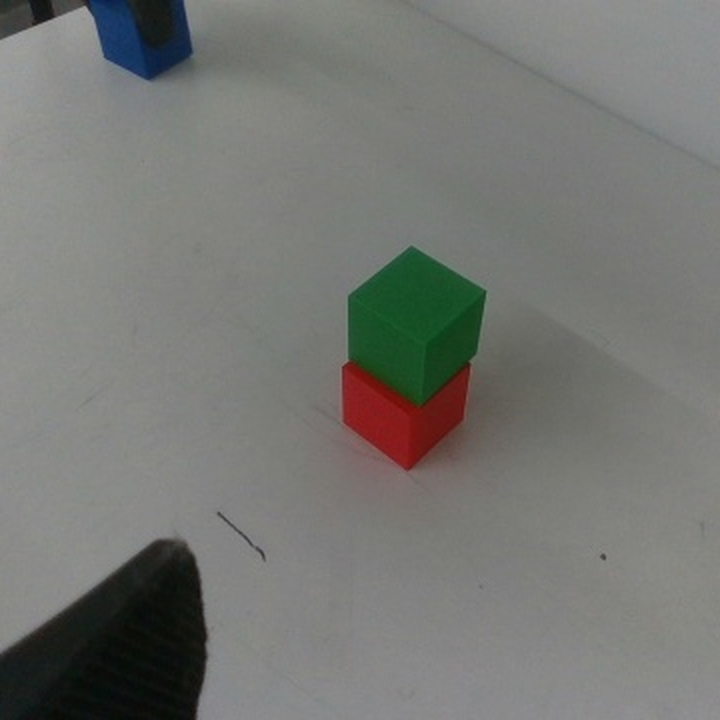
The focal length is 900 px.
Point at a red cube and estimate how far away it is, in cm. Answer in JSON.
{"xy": [403, 427], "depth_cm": 47.2}
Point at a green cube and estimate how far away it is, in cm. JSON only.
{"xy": [417, 307], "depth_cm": 42.9}
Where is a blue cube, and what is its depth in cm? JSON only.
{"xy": [133, 31], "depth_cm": 68.8}
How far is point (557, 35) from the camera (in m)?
0.742
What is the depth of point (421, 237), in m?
0.623
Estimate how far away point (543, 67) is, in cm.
77.0
